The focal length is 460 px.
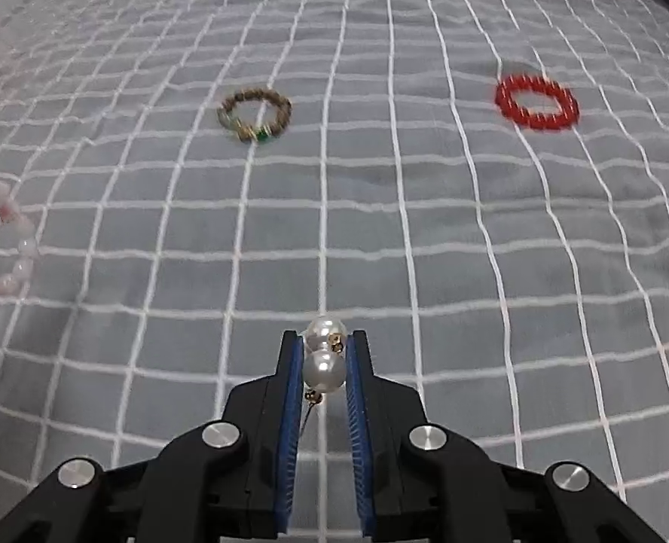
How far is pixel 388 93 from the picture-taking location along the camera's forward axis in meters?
0.348

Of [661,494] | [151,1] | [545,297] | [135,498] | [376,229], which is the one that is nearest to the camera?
[135,498]

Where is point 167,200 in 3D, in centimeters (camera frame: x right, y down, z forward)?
(-10.8, -4.5, 28.6)

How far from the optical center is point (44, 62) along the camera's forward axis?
16.99 inches

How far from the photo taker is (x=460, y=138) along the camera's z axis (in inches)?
12.29

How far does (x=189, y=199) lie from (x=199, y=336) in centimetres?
9.6

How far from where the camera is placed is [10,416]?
0.208m

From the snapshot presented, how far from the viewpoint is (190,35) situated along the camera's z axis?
435mm

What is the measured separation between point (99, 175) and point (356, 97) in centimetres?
20.5

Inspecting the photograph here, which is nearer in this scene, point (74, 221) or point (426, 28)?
point (74, 221)

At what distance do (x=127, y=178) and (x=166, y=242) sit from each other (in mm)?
70

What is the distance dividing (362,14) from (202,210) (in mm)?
313

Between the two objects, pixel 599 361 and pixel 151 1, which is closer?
pixel 599 361

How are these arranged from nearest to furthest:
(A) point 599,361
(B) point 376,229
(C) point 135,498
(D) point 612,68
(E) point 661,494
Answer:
(C) point 135,498
(E) point 661,494
(A) point 599,361
(B) point 376,229
(D) point 612,68

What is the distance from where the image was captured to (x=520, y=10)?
18.19 inches

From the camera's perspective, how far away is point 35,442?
0.653 feet

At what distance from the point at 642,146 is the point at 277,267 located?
29.5cm

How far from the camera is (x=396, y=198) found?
0.285 m

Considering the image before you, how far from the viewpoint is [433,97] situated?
34.5 cm

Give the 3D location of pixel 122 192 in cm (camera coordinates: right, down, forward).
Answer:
(-14.5, -5.2, 29.2)

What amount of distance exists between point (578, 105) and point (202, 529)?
0.397 m

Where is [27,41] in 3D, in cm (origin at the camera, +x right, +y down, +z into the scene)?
(-42.8, -30.9, 48.1)
